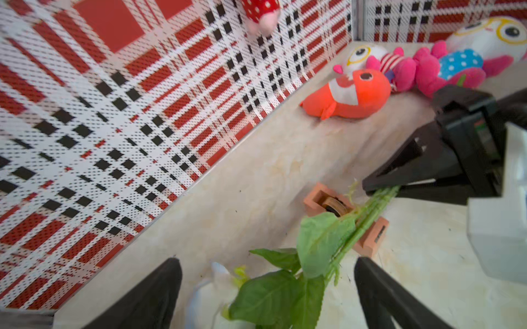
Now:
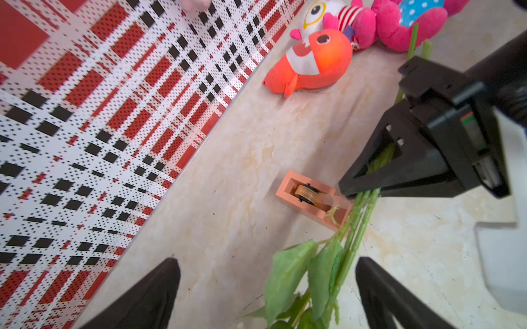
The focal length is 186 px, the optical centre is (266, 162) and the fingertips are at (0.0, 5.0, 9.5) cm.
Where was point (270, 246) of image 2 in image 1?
[287, 251]
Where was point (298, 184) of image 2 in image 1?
[327, 196]
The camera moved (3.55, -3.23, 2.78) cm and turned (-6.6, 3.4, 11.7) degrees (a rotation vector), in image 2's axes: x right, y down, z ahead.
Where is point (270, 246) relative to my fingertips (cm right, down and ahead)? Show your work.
In image 1: (287, 251)
Lens distortion: small
Corrected for the turn = (287, 251) rotated by (6.6, -3.4, -11.7) degrees = (290, 221)
Parallax in y = 221 − 246 = -25 px
Pixels from centre = 221 − 162 = 59 px
Depth = (focal length × move down − pixels from centre × move ahead) ÷ parallax = (186 × (-3.23) − 59 × 2.78) ÷ (-25) = (-600.78 − 164.02) ÷ (-25) = -764.8 ÷ (-25) = 30.6 cm
Right of the camera ≈ 0.7 cm
Down from the camera ≈ 13.0 cm
From the fingertips = (right, down, depth) − fingertips = (0.7, 13.0, 30.6) − (0.0, 5.0, 9.5) = (0.7, 8.0, 21.1) cm
Between the fingers? no
